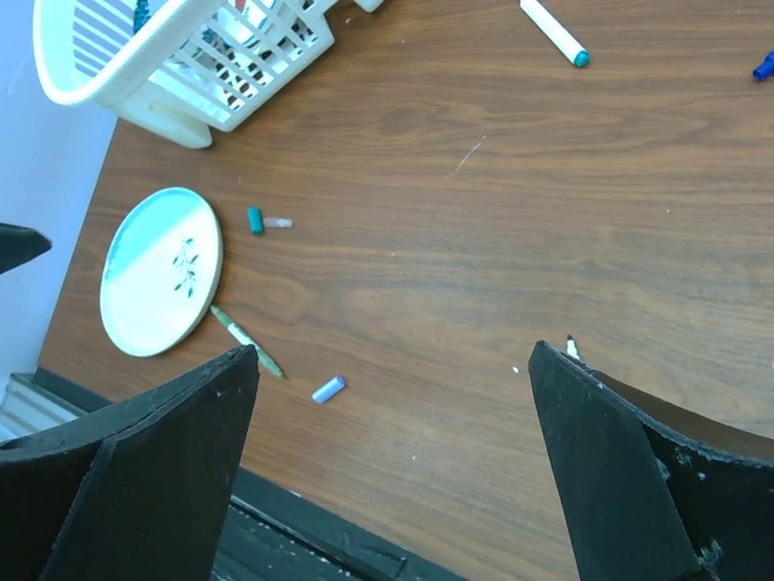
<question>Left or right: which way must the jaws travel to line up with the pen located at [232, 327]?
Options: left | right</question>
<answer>left</answer>
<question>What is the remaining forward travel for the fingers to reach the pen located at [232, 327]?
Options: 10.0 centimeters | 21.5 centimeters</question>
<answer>21.5 centimeters</answer>
